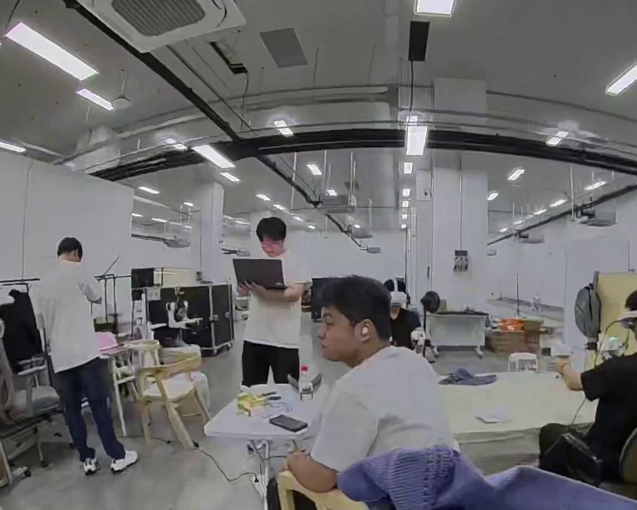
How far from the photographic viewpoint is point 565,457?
3.926ft

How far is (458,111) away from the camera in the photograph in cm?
622.2

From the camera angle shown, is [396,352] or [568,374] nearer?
[396,352]

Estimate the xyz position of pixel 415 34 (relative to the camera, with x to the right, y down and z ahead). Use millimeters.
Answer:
(1265, -3643, 5216)

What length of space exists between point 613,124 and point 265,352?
322.49 inches

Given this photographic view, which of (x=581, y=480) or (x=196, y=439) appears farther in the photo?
(x=196, y=439)

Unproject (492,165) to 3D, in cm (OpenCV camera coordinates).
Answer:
(328.7, -191.5, 657.1)

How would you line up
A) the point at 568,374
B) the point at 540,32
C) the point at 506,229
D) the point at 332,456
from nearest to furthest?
the point at 332,456
the point at 568,374
the point at 540,32
the point at 506,229

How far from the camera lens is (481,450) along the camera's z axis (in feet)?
4.912

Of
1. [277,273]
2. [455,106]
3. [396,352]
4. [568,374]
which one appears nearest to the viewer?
[396,352]

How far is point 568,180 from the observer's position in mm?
6921

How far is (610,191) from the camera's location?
6.840 m

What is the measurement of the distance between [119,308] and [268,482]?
4.784m

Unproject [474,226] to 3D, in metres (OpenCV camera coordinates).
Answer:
(2.721, -0.592, 6.081)

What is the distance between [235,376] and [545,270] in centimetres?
612.8

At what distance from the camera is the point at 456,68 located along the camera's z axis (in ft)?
19.880

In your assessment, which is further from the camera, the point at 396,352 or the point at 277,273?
the point at 277,273

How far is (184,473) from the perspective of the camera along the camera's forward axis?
217.2 centimetres

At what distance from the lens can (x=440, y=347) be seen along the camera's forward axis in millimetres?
5902

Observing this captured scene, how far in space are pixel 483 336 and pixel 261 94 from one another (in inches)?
253.44

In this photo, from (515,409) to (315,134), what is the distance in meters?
5.493

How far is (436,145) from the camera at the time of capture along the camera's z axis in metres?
5.719

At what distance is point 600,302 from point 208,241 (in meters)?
7.300
